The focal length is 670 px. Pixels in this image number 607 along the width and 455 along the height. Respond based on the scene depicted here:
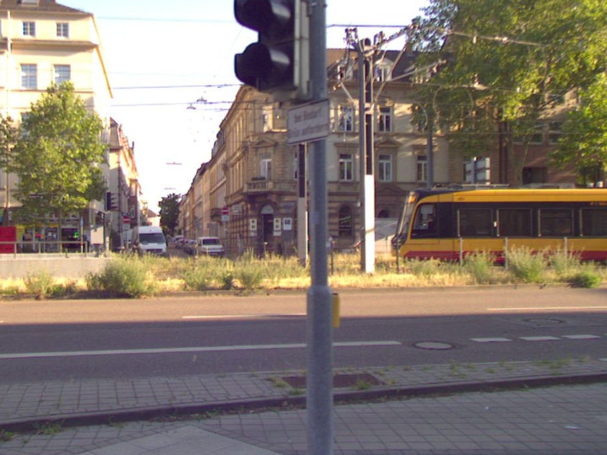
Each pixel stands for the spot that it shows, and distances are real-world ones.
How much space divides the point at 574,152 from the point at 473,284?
24.3m

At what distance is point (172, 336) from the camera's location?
31.4ft

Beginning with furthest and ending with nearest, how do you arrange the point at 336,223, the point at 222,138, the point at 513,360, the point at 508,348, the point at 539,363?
the point at 222,138 > the point at 336,223 > the point at 508,348 > the point at 513,360 > the point at 539,363

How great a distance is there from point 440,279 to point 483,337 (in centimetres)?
727

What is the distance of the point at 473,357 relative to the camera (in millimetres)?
8330

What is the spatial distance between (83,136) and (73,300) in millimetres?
28576

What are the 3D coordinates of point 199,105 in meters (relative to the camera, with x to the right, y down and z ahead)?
(-3.98, -4.53, 25.45)

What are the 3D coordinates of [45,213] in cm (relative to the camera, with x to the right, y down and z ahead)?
(-1534, -82, 3836)

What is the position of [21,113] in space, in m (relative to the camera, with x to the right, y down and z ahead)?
(-19.51, -7.75, 44.59)

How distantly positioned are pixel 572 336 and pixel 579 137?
2897cm

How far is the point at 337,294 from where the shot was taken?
1569cm

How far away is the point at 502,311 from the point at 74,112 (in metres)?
30.7

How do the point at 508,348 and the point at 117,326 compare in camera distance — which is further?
the point at 117,326

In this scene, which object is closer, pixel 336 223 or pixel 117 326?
pixel 117 326

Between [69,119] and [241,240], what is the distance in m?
24.0

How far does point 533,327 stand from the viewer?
1098cm

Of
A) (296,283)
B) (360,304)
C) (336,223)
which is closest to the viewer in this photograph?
(360,304)

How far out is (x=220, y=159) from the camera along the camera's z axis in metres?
77.0

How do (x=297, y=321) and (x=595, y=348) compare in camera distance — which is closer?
(x=595, y=348)

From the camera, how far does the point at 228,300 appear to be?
14.1 m

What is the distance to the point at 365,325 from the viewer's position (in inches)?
434

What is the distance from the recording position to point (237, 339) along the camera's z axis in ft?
31.0

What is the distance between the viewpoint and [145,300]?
1402cm
